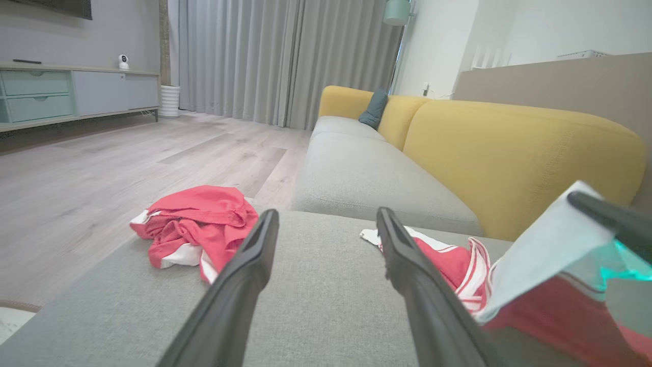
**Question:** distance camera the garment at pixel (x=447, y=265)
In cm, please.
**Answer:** About 35.4cm

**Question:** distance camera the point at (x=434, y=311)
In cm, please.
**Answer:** About 6.2cm

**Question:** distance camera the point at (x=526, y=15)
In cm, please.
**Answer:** About 149.0cm

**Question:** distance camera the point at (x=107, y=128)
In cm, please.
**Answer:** About 217.2cm

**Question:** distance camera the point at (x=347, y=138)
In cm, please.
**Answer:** About 144.0cm

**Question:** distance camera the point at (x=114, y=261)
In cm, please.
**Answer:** About 31.6cm

